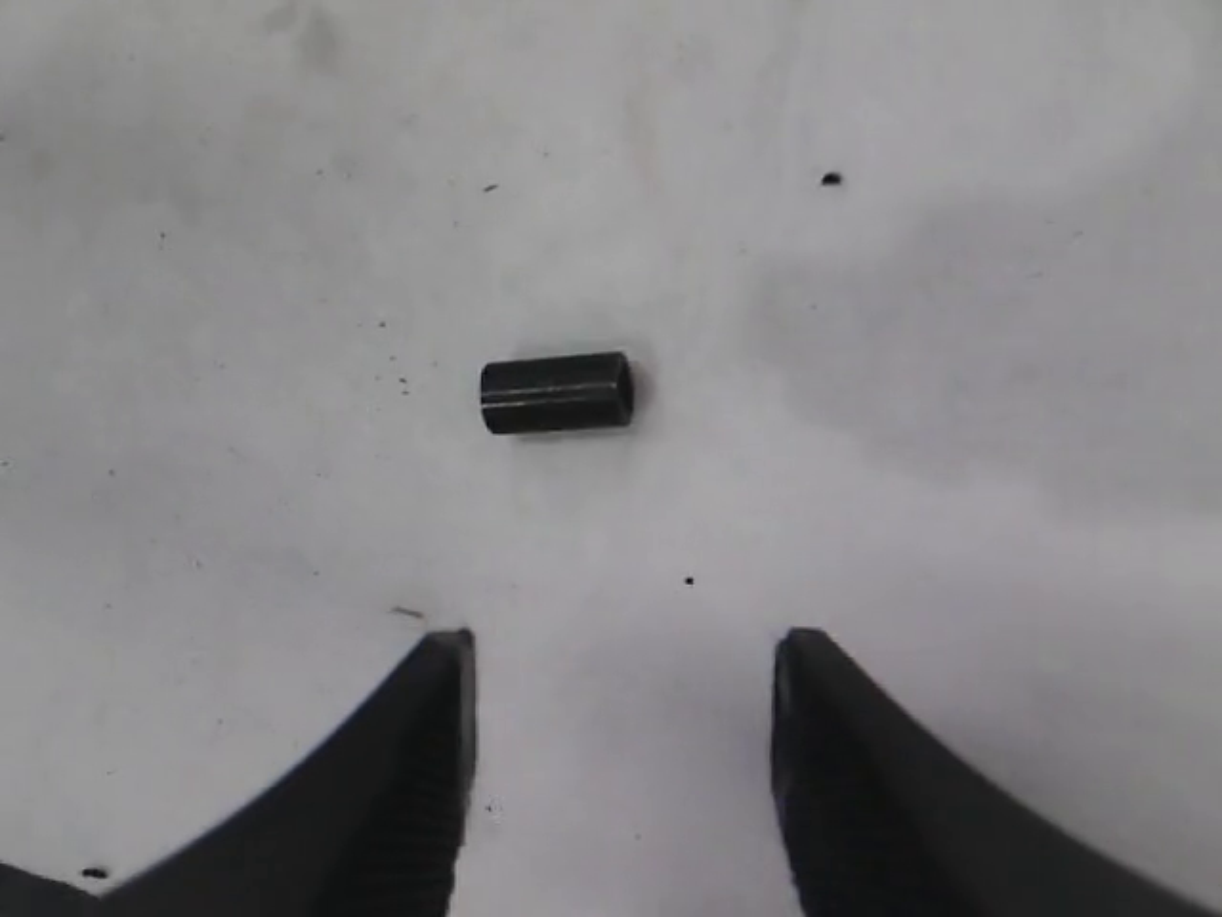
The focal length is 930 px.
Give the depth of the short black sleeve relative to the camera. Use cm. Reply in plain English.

It's roughly 22 centimetres from the lens.

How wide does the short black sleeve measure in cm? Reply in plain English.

It's about 2 centimetres across.

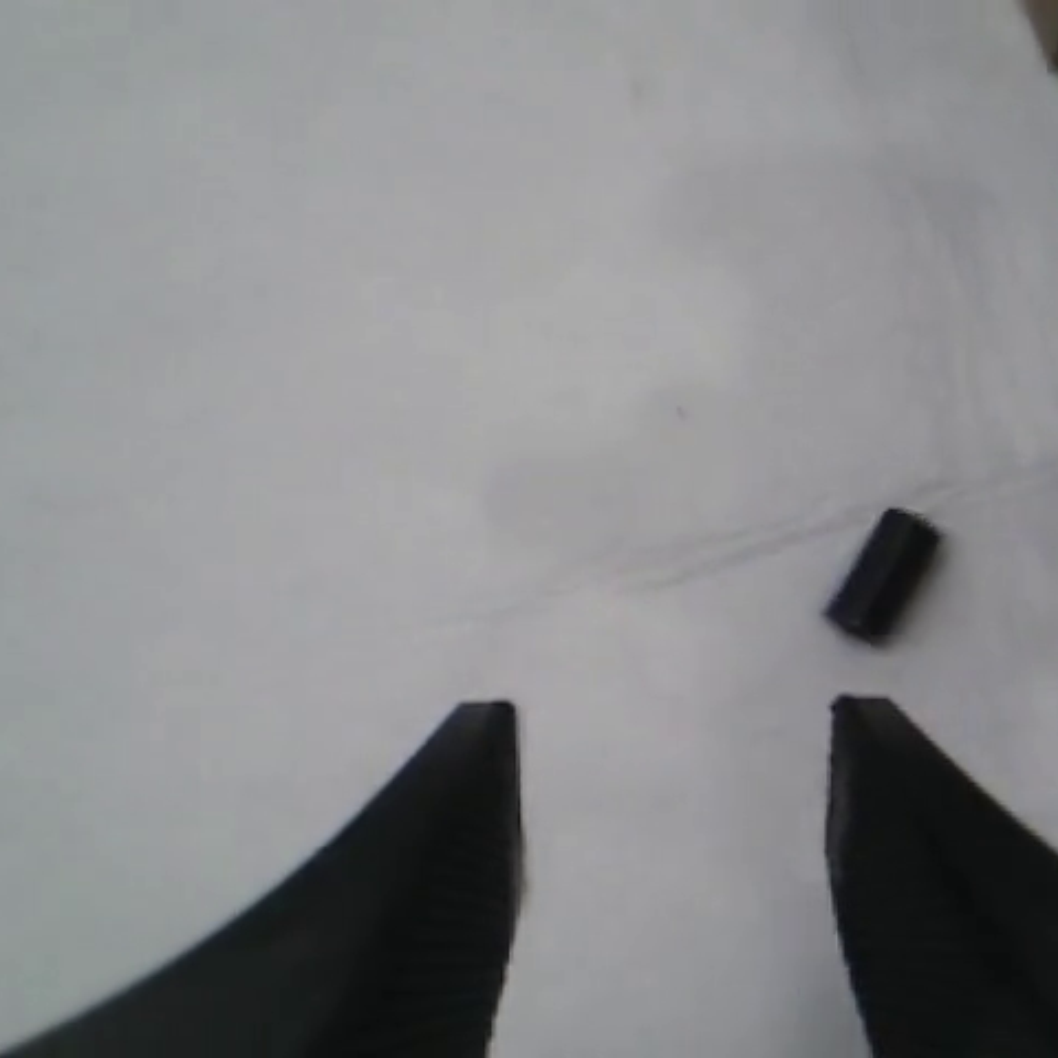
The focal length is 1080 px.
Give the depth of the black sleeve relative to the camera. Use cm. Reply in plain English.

It's roughly 29 centimetres from the lens.

